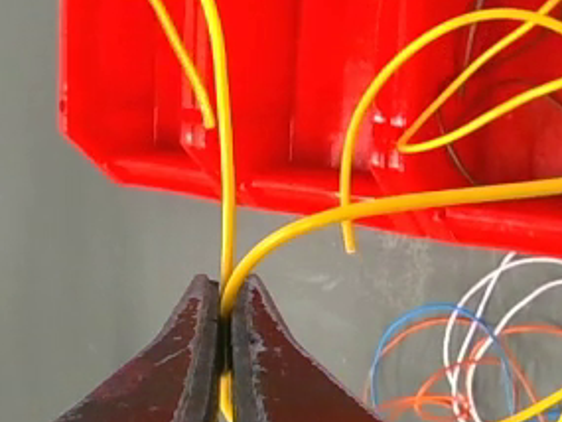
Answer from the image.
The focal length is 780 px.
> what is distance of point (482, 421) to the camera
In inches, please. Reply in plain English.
Measured from the camera, point (482, 421) is 16.5 in away.
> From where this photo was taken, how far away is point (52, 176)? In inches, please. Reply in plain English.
Point (52, 176) appears at a camera distance of 24.9 in.
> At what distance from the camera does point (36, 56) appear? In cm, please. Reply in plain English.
Point (36, 56) lies at roughly 63.0 cm from the camera.
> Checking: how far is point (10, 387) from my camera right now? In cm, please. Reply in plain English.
From where the picture was taken, point (10, 387) is about 70.2 cm away.
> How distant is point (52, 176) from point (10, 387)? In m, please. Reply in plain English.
The distance from point (10, 387) to point (52, 176) is 0.211 m.
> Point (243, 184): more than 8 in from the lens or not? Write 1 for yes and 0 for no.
1
